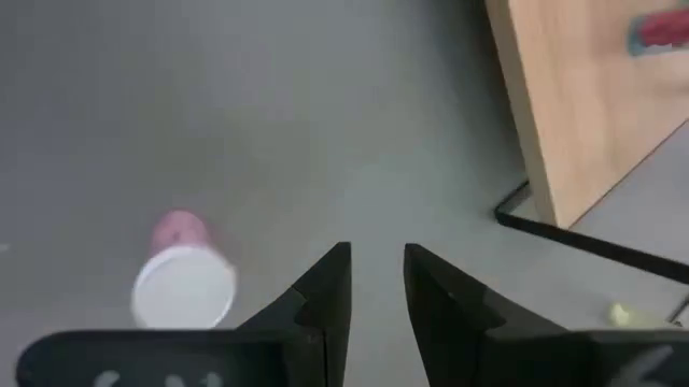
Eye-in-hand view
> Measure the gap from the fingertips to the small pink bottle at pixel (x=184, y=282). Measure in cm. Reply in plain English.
5.7 centimeters in a straight line.
